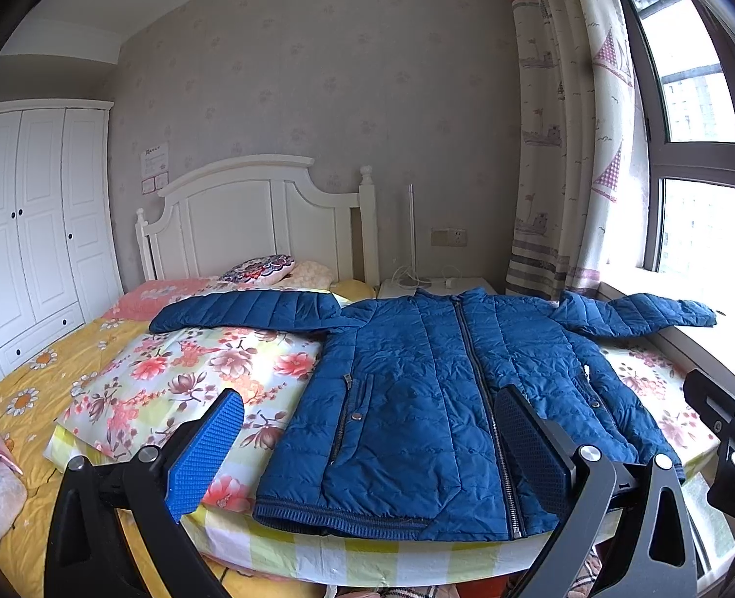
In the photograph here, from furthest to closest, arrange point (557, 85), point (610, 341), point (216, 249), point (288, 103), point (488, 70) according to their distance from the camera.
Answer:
point (216, 249), point (288, 103), point (488, 70), point (557, 85), point (610, 341)

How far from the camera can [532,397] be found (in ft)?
1.179

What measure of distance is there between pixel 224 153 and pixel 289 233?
63.1 centimetres

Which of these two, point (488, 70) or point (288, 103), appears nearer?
point (488, 70)

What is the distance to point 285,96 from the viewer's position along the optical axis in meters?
1.294

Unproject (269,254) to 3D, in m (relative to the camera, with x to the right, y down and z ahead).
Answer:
(-0.525, -0.240, 1.553)

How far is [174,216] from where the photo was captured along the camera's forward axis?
5.029 feet

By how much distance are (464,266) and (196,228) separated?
1.522 meters

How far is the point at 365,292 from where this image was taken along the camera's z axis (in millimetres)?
1382

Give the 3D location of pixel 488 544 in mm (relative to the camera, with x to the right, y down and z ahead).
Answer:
(122, 246, 210)

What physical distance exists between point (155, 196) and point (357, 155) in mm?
1355

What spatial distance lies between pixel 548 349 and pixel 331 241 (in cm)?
120.1

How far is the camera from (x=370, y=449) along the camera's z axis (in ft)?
1.043

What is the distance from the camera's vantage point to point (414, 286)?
1.381 metres

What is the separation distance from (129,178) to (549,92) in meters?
2.524

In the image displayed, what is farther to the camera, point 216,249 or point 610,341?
point 216,249

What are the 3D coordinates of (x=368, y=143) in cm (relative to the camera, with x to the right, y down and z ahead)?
(0.3, -75.8, 134.1)

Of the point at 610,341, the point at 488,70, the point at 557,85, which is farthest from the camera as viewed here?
the point at 488,70

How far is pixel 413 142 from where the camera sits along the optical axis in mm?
1312

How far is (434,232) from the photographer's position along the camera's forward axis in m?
1.447

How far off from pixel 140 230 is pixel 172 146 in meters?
0.603

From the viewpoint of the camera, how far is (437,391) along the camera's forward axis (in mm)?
403

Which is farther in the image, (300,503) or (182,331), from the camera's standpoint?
(182,331)
